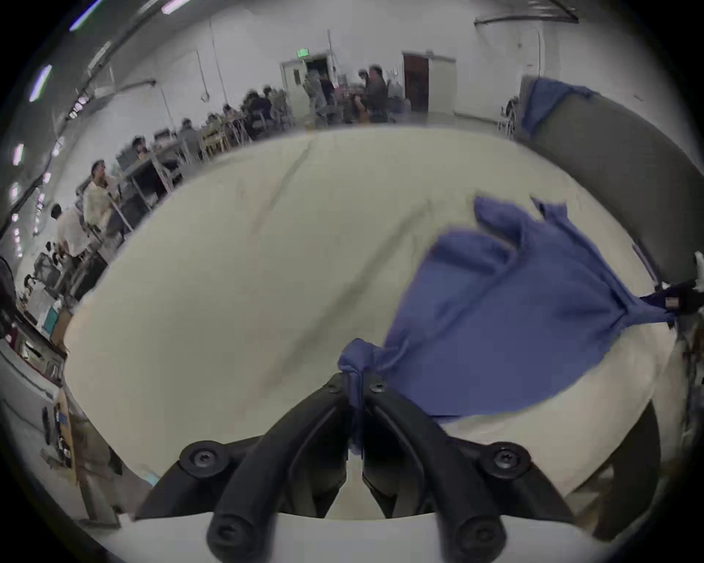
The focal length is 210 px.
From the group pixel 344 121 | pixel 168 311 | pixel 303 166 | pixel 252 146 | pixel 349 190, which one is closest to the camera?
pixel 168 311

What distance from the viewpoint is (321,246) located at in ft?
0.987

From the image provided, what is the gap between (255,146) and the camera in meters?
0.789

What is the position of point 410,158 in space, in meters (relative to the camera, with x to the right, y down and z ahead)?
(0.153, -0.328, 0.480)

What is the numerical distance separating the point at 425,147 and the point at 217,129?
5.186 m

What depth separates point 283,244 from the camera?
313 millimetres

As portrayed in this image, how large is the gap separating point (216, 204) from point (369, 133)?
594 millimetres

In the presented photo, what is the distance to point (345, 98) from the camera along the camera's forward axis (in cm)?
276.7

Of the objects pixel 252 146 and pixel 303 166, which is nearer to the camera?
pixel 303 166

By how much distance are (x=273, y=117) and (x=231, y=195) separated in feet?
14.659

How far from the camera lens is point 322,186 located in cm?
41.0

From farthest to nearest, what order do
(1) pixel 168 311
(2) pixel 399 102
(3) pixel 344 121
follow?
(2) pixel 399 102 → (3) pixel 344 121 → (1) pixel 168 311

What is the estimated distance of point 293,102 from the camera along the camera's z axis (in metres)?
4.565

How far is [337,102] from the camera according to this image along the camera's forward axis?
109.91 inches

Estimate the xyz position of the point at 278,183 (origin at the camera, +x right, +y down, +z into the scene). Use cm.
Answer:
(-18.1, -24.2, 45.2)

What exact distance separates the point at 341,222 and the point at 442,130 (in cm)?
82.0

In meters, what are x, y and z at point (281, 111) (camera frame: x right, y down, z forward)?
(-1.787, -4.304, 3.928)

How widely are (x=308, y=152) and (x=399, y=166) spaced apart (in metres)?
0.310

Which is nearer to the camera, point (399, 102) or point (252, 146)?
point (252, 146)

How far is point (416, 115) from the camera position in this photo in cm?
357.5

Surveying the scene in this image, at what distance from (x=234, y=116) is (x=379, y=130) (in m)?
4.546

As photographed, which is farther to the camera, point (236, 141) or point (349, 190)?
point (236, 141)

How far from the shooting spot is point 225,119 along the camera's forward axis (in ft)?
10.024
